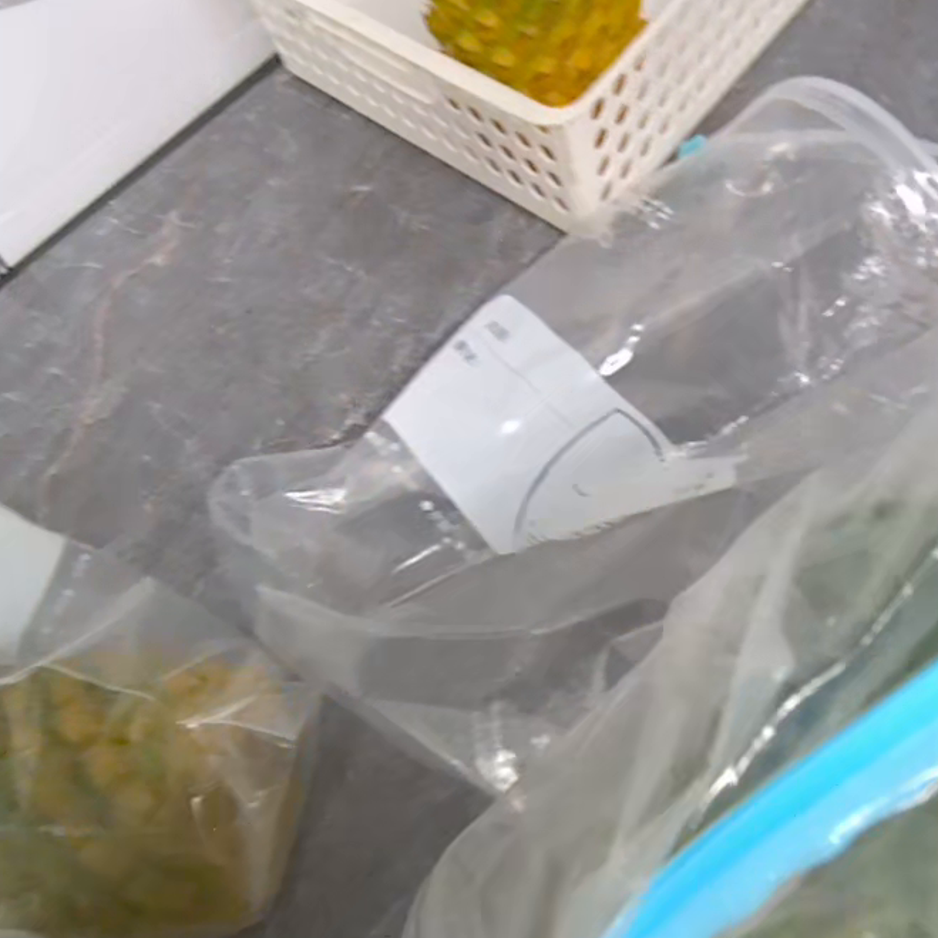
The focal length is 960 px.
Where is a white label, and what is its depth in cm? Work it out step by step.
Location: (513, 424)
Edge pixels: (487, 541), (607, 382)
Size in the image = sqrt((607 - 487)^2 + (541 - 382)^2) = 199 px
True size ≈ 7.4 cm
Depth = focal length * true size / size in the image = 960 * 7.4 / 199 = 35.7 cm
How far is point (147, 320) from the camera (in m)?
0.51
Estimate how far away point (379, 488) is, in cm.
36.2
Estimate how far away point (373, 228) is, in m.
0.50
